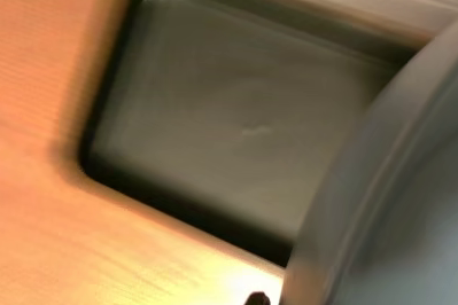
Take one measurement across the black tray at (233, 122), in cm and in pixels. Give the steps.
Physical size ≈ 18.5 cm
Edges: (183, 220), (274, 23)
Size in the image = sqrt((274 - 183)^2 + (220 - 23)^2) = 217 px
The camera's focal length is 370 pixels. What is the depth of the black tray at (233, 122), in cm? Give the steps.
Depth = focal length * physical size / size in the image = 370 * 18.5 / 217 = 31.5 cm
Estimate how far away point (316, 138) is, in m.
0.305
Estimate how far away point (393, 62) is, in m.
0.293
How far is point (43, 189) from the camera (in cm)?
35.2
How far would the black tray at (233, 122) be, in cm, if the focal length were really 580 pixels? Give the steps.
Depth = focal length * physical size / size in the image = 580 * 18.5 / 217 = 49.4 cm
